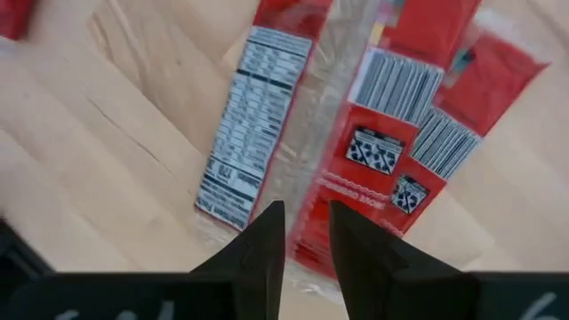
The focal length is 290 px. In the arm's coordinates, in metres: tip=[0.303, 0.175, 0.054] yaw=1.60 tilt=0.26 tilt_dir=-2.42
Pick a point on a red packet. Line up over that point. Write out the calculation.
Red packet: pixel (289, 19)
Where the gripper would land: (314, 188)
Offset right in the picture ~ -0.015 m
Offset up in the picture ~ 0.083 m
Picture right, in the arm's axes = (cos(yaw), sin(yaw)) = (cos(1.60), sin(1.60)) = (-0.029, 1.000)
Picture up, in the arm's axes = (-sin(yaw), cos(yaw)) = (-1.000, -0.029)
Move = offset right * picture right + offset up * picture up = -0.015 * (-0.029, 1.000) + 0.083 * (-1.000, -0.029) = (-0.083, -0.017) m
Goal = tip + move = (0.303, 0.175) + (-0.083, -0.017) = (0.220, 0.158) m
Distance to move = sqrt((-0.083)**2 + (-0.017)**2) = 0.085 m
Lined up before moving (within 0.02 m)? 0.085 >= 0.02, so no
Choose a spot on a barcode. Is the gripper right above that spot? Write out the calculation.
Barcode: pixel (447, 141)
Where the gripper would land: (314, 188)
Offset right in the picture ~ 0.066 m
Offset up in the picture ~ 0.023 m
Picture right, in the arm's axes = (cos(yaw), sin(yaw)) = (cos(1.60), sin(1.60)) = (-0.029, 1.000)
Picture up, in the arm's axes = (-sin(yaw), cos(yaw)) = (-1.000, -0.029)
Move = offset right * picture right + offset up * picture up = 0.066 * (-0.029, 1.000) + 0.023 * (-1.000, -0.029) = (-0.025, 0.065) m
Goal = tip + move = (0.303, 0.175) + (-0.025, 0.065) = (0.278, 0.240) m
Distance to move = sqrt((-0.025)**2 + 0.065**2) = 0.070 m
Lined up (within 0.02 m)? 0.070 >= 0.02, so no
